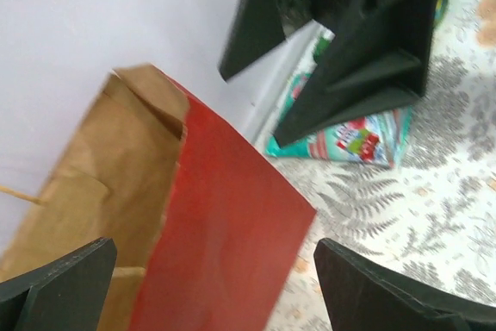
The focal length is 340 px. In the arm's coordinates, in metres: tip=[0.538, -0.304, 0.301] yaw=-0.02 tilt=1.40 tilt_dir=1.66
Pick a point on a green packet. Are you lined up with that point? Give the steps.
Green packet: pixel (374, 138)
Spot straight below the gripper: (349, 324)
Error right in the picture ≈ 0.071 m
Error up in the picture ≈ 0.203 m
Picture right, in the arm's axes = (cos(yaw), sin(yaw)) = (cos(-0.02), sin(-0.02)) = (1.000, -0.020)
Picture up, in the arm's axes = (-sin(yaw), cos(yaw)) = (0.020, 1.000)
Move = error right × picture right + error up × picture up = 0.071 × (1.000, -0.020) + 0.203 × (0.020, 1.000) = (0.075, 0.202) m
New position = tip + move = (0.538, -0.304) + (0.075, 0.202) = (0.613, -0.102) m
Distance to move = √(0.075² + 0.202²) = 0.215 m
Lined up (within 0.02 m)? 0.215 ≥ 0.02, so no
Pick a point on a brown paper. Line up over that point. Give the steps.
Brown paper: pixel (108, 185)
Spot straight below the gripper: (349, 324)
Error right in the picture ≈ -0.141 m
Error up in the picture ≈ 0.099 m
Picture right, in the arm's axes = (cos(yaw), sin(yaw)) = (cos(-0.02), sin(-0.02)) = (1.000, -0.020)
Picture up, in the arm's axes = (-sin(yaw), cos(yaw)) = (0.020, 1.000)
Move = error right × picture right + error up × picture up = -0.141 × (1.000, -0.020) + 0.099 × (0.020, 1.000) = (-0.139, 0.102) m
New position = tip + move = (0.538, -0.304) + (-0.139, 0.102) = (0.399, -0.202) m
Distance to move = √((-0.139)² + 0.102²) = 0.172 m
Already lined up (within 0.02 m)? 0.172 ≥ 0.02, so no
